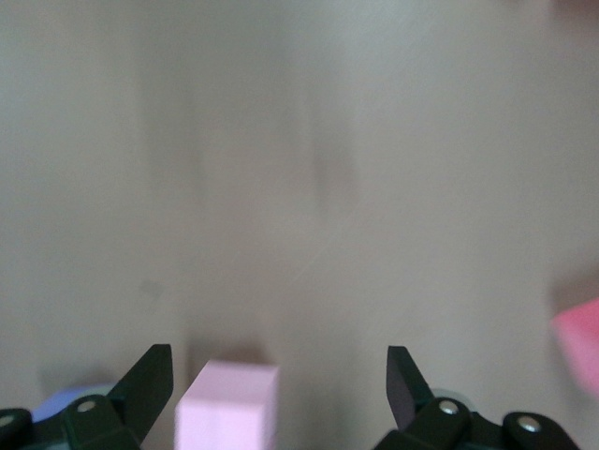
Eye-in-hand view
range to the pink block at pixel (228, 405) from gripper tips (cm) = 12.3
